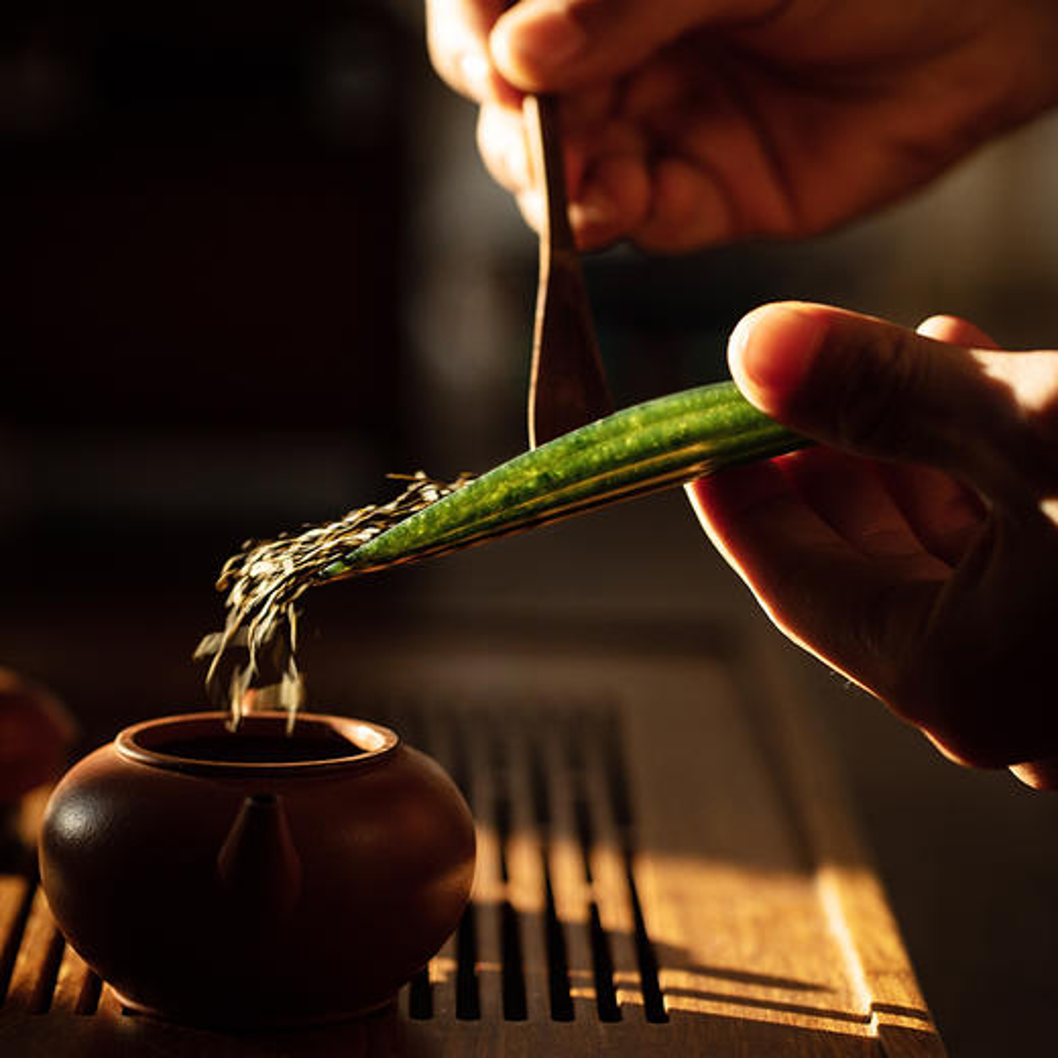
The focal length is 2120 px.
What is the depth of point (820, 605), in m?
0.394
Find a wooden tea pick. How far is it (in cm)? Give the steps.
Position in the image: (560, 300)
Edge pixels: (544, 96), (568, 430)
Size in pixels = sqrt((568 - 544)^2 + (430 - 96)^2) = 335 px
Physical size ≈ 6.8 cm
Distance = focal length * physical size / size in pixels = 2120 * 6.8 / 335 = 43.0 cm
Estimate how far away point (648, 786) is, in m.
0.558
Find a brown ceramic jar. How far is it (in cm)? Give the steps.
Position in the image: (257, 867)
Edge pixels: (41, 867), (473, 867)
Size in pixels = 473 - 41 = 432 px
Physical size ≈ 7.4 cm
Distance = focal length * physical size / size in pixels = 2120 * 7.4 / 432 = 36.3 cm
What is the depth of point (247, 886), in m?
0.350
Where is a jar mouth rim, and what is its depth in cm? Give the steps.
Position in the image: (259, 727)
Edge pixels: (114, 743), (399, 741)
Size in pixels = sqrt((399 - 114)^2 + (743 - 741)^2) = 285 px
Physical size ≈ 5.3 cm
Distance = focal length * physical size / size in pixels = 2120 * 5.3 / 285 = 39.4 cm
